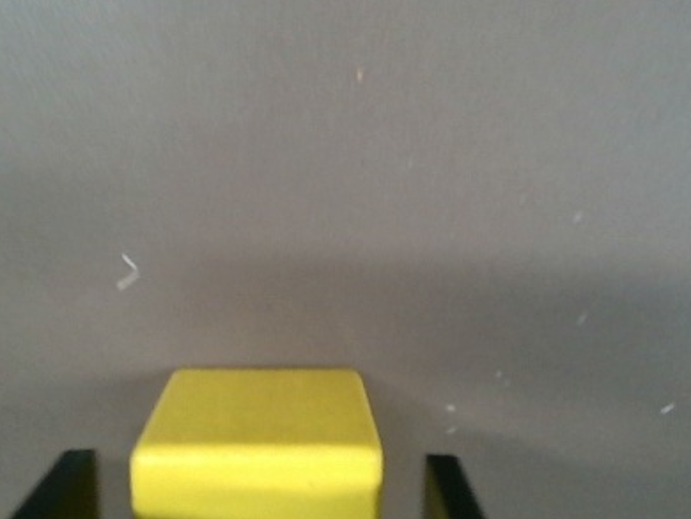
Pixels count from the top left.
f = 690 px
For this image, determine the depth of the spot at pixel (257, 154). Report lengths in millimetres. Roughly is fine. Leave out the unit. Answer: 172
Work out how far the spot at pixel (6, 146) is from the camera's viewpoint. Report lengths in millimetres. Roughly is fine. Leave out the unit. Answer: 167
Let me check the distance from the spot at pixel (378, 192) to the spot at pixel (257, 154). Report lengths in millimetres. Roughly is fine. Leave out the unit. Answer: 32
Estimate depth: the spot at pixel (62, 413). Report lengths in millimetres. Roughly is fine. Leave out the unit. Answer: 181
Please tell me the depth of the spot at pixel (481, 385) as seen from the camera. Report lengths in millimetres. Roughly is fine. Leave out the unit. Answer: 187
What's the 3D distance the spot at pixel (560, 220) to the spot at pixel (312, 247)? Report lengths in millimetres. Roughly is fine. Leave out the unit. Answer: 64
